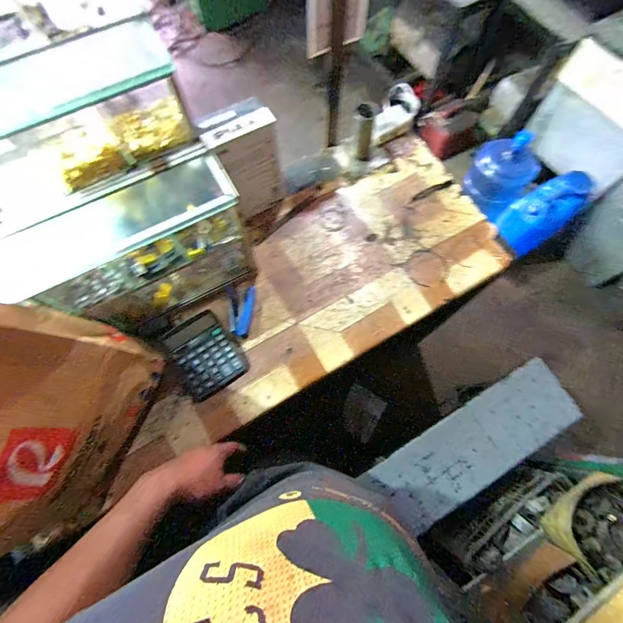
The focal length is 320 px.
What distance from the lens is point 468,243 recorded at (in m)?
0.769

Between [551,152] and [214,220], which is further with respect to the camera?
[551,152]

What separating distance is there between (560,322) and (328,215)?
5.428 ft

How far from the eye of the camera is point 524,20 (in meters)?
1.445

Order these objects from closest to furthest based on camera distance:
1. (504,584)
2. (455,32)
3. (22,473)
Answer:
1. (22,473)
2. (504,584)
3. (455,32)

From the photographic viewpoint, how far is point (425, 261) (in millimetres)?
719

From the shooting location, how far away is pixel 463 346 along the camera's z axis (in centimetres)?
108.3

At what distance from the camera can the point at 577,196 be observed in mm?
1407

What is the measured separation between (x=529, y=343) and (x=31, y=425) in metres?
1.236

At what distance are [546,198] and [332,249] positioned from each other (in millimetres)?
1302

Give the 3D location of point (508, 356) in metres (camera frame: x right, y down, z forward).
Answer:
(0.616, 0.141, 1.010)

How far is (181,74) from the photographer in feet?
5.938

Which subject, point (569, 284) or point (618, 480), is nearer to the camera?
point (618, 480)

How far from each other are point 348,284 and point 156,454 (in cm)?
50.6

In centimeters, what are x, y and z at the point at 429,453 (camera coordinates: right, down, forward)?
(34.7, 41.9, 95.2)

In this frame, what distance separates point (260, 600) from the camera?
214 mm

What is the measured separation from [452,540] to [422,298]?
829 millimetres

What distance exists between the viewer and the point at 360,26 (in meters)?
0.621

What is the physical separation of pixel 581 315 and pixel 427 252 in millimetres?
1499

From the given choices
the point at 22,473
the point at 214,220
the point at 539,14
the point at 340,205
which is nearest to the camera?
the point at 22,473

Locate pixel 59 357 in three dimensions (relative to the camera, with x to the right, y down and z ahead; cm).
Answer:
(-32.4, 6.0, 41.4)

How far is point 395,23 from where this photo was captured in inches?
83.74

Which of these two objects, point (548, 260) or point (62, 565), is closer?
point (62, 565)
